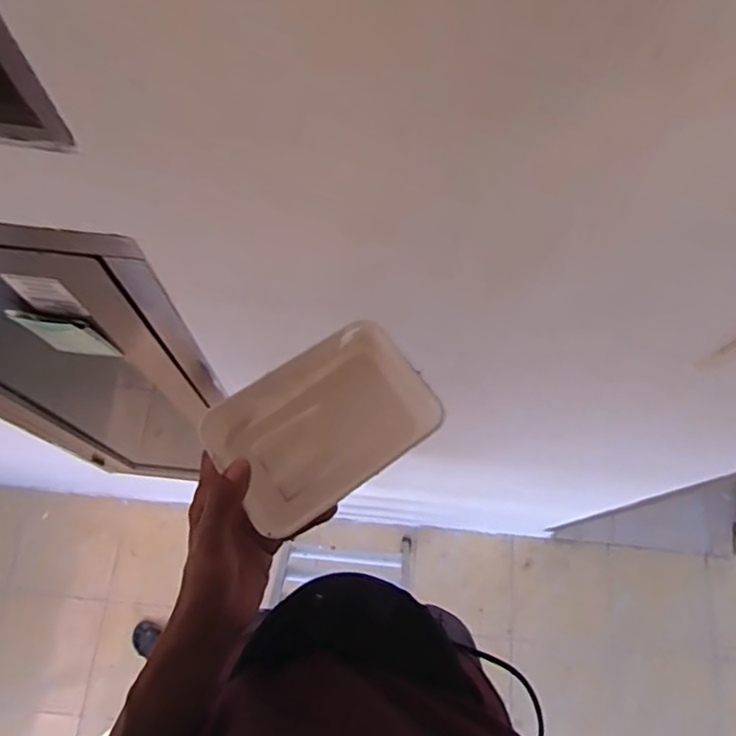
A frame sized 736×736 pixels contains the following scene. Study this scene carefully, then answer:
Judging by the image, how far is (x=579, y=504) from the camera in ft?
5.385

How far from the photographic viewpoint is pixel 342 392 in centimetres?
52.1

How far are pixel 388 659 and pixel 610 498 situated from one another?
3.693 ft

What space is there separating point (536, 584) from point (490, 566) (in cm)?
20.2

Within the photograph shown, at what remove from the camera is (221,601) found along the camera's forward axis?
1.445 feet

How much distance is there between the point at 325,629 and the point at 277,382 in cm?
25.8

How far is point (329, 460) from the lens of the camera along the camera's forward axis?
509mm

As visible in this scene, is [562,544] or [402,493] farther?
[562,544]

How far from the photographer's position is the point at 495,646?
7.846 ft

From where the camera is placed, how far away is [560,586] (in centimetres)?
248.0

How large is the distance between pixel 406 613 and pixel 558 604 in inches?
84.19

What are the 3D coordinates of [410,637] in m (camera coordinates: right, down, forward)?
(0.040, 0.252, 0.577)

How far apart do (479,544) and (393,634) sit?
77.50 inches

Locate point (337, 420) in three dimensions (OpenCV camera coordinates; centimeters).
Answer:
(-2.6, 4.4, 51.7)

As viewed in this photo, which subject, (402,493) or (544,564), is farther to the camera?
(544,564)

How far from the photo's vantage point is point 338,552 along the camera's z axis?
7.567ft

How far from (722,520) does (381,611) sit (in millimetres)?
2349

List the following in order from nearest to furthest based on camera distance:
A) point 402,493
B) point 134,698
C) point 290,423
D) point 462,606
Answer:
point 134,698
point 290,423
point 402,493
point 462,606

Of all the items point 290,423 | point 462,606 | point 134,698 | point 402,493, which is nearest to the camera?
point 134,698

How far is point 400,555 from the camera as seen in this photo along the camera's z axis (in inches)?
92.89

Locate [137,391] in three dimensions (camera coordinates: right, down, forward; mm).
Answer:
(-729, 75, 1947)

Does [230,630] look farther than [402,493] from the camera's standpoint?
No

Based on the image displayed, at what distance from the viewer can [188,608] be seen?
0.441 m
